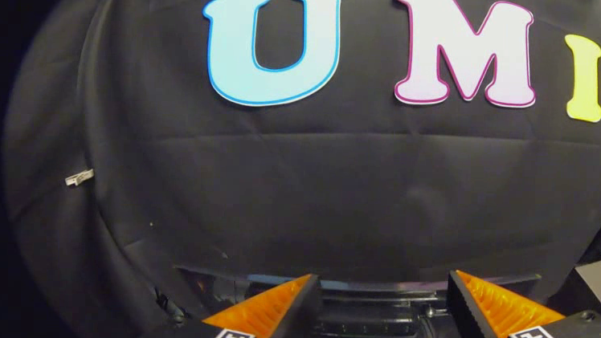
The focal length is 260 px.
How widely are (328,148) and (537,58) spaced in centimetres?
56.8

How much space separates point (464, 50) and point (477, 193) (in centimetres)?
38.5

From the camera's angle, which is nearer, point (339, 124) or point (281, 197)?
point (339, 124)

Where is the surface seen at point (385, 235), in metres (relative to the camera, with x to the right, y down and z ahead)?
(0.193, 0.183, 0.580)

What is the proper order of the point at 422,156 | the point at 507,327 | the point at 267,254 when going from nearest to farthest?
the point at 507,327
the point at 422,156
the point at 267,254

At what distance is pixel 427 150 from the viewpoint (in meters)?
0.50

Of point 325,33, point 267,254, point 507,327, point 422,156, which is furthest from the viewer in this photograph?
point 267,254

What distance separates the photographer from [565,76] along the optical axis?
0.37m

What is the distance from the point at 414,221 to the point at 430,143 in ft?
0.71

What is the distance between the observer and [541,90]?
15.81 inches

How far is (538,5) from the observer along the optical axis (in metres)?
0.32

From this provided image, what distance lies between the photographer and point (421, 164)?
512mm

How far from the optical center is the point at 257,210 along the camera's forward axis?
0.60 metres

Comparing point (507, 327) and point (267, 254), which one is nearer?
point (507, 327)

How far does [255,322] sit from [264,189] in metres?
0.48

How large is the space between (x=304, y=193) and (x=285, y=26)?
0.40 m

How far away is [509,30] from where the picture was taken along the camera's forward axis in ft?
1.22

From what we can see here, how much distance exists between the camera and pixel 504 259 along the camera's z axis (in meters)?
0.56

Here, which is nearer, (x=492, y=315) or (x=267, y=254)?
(x=492, y=315)

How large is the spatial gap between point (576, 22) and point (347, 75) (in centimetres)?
70.4

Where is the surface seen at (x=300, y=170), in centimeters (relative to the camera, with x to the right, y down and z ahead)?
(-0.1, 0.4, 55.3)

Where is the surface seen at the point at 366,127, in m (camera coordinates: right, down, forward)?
(0.128, -0.095, 0.503)

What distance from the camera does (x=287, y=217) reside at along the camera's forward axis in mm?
595
